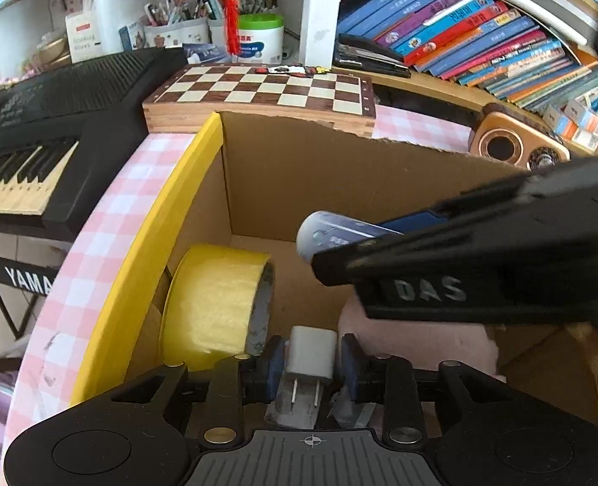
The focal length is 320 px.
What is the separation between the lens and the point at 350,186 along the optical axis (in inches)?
8.17

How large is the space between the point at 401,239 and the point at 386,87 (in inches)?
18.38

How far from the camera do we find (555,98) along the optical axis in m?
0.423

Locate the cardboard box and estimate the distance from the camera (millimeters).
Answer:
[313,173], 204 millimeters

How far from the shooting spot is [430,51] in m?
0.438

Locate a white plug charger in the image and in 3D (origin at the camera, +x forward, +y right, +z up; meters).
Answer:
(312,351), at (0.126, 0.005, -0.045)

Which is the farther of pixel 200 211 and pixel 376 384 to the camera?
pixel 200 211

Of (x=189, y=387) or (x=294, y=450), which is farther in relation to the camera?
(x=189, y=387)

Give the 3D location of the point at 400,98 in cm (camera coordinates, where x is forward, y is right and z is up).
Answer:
(47.1, 16.7, 24.4)

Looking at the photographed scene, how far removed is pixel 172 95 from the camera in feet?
1.138

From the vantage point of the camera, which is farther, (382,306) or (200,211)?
(200,211)

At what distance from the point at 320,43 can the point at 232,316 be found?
1.368ft

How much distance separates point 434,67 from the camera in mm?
459

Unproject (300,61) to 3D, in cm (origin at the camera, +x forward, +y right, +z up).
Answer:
(43.1, 0.0, 28.1)

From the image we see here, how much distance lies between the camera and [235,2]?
360 mm

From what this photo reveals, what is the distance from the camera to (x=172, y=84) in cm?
37.1

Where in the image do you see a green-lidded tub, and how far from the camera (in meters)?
(260, 37), 0.445 meters

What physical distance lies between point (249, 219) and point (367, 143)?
11.2cm

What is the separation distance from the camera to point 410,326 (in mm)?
147

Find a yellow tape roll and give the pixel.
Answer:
(216, 300)

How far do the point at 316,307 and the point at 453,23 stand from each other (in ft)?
1.669

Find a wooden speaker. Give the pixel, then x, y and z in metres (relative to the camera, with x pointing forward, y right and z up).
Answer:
(516, 141), at (0.311, 0.267, 0.132)

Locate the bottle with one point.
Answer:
(338, 232)
